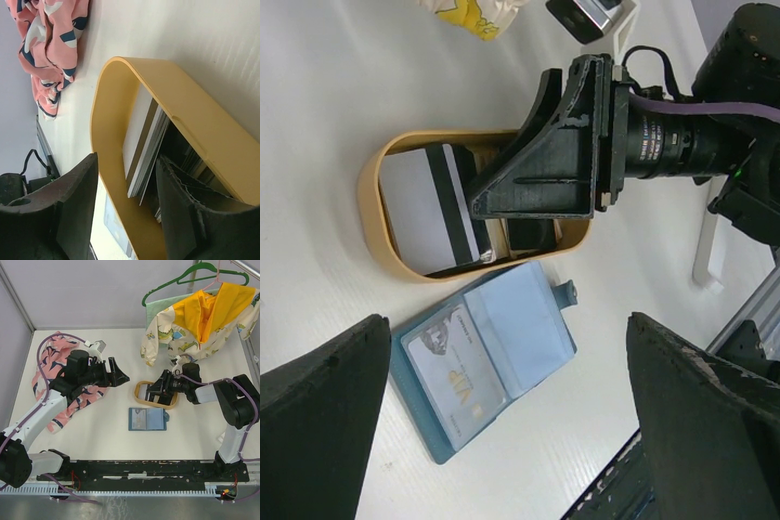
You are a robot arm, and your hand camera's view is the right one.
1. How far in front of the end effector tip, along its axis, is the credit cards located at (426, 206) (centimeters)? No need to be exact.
about 16 centimeters
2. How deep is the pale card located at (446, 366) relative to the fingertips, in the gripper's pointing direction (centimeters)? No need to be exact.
about 8 centimeters
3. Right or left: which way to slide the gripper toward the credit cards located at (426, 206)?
left
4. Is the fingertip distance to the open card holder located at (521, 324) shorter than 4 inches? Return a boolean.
false
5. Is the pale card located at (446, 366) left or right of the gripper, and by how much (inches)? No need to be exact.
left 2 inches
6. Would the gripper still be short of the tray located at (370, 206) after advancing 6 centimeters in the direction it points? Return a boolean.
true
